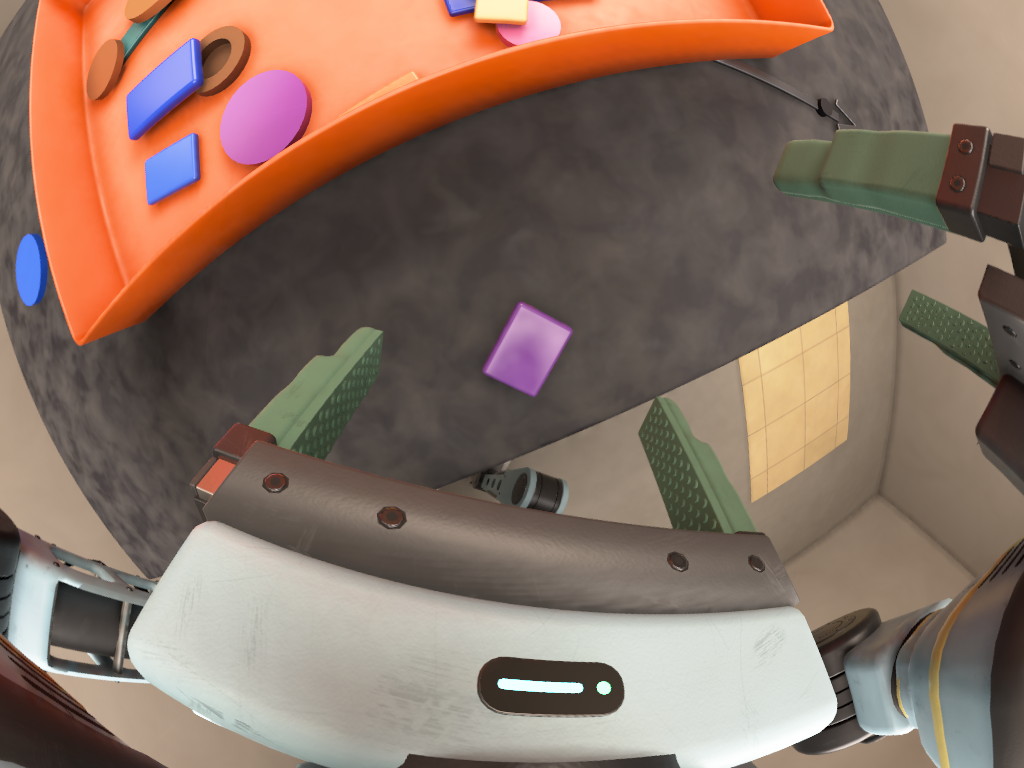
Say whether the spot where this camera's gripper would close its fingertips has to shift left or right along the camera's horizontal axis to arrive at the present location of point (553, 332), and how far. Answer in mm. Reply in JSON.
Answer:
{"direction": "right", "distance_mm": 28}

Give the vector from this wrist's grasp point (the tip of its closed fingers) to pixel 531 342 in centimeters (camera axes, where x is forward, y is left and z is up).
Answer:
(13.6, -1.2, 3.1)

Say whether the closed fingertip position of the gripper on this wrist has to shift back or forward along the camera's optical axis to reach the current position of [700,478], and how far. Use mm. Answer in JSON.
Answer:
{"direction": "back", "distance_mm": 44}

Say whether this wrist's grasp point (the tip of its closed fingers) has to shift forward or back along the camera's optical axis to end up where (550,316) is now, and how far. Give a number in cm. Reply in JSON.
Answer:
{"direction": "forward", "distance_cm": 13.5}

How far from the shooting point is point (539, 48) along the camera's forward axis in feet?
0.505

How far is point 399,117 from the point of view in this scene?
0.607 feet

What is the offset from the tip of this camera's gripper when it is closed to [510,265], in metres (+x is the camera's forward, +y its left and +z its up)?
(0.125, 0.004, 0.087)

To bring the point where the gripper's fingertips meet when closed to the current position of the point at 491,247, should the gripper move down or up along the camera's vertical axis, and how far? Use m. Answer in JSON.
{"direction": "up", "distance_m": 0.100}

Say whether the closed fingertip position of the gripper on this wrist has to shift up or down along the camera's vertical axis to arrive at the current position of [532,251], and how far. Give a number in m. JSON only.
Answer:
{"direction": "up", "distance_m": 0.098}

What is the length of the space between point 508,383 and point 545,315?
0.193ft

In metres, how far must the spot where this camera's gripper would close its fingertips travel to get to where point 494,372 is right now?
0.142

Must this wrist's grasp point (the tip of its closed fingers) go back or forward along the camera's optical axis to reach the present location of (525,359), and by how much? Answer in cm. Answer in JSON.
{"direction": "forward", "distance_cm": 14.0}

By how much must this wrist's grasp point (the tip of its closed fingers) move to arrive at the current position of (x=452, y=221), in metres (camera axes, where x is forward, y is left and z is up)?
(0.109, 0.046, 0.117)

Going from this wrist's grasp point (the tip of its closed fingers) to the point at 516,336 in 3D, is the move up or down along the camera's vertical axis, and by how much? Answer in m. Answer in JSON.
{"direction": "up", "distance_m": 0.035}

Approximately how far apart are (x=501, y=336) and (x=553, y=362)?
45mm

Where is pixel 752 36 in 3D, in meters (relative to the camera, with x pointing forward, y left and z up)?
(0.165, -0.177, 0.256)

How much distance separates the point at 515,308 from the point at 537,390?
0.217 ft

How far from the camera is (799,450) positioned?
1.318m

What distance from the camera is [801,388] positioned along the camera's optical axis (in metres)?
1.212

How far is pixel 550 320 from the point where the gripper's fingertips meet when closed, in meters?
0.142
